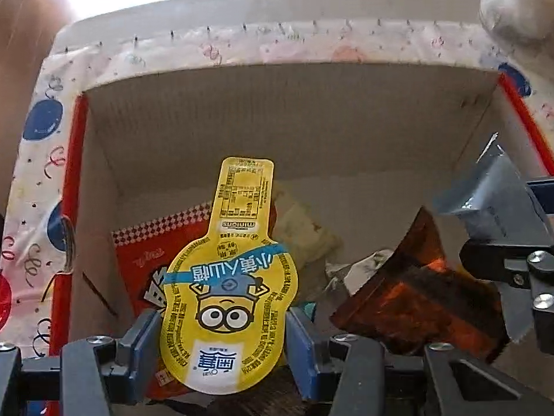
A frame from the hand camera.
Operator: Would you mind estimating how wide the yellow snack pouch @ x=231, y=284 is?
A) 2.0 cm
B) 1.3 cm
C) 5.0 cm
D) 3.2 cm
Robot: C
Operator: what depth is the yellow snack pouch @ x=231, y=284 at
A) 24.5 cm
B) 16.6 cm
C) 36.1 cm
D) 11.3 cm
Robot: B
